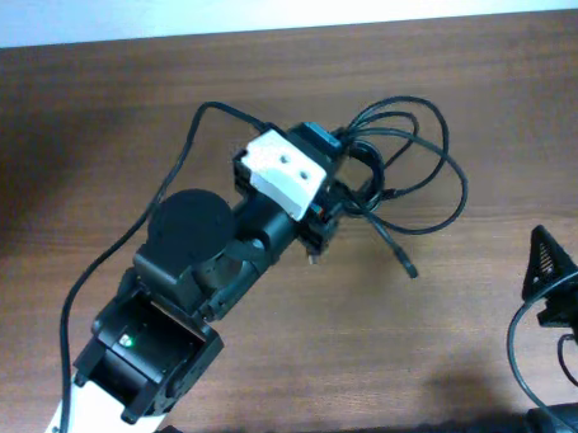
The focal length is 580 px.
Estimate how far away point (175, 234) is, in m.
0.379
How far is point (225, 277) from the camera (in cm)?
41.0
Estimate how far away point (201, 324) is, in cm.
42.9
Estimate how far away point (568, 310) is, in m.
0.562
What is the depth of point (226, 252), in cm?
38.0
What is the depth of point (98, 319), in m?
0.438
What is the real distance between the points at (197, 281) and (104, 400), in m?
0.111
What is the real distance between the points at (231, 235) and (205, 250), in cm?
2.0
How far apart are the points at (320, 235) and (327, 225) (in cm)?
2.0
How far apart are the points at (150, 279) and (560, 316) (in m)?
0.402
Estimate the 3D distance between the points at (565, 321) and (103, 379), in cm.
44.0
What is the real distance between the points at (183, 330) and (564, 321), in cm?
38.2
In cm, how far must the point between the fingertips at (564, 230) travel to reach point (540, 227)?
4.3
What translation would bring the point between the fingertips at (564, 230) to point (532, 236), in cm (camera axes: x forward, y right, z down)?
-1.5, -4.0, 0.7
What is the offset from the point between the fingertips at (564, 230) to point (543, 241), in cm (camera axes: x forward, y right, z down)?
-3.3, -3.6, 1.2
